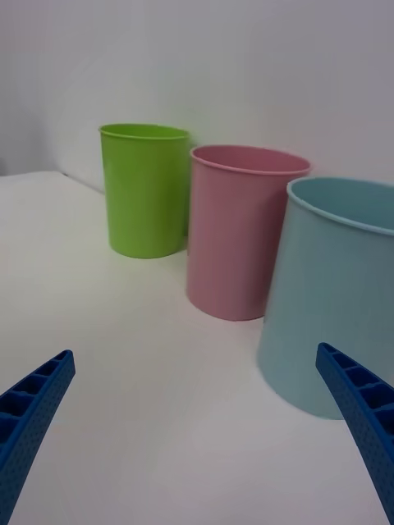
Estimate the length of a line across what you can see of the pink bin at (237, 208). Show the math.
Actual span: about 26.4 cm
Opposite edges: (245, 319), (251, 147)
Span in the image = sqrt((251 - 245)^2 + (319 - 147)^2) = 172 px
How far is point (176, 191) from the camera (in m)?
0.581
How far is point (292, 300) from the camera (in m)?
0.314
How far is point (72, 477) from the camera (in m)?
0.275
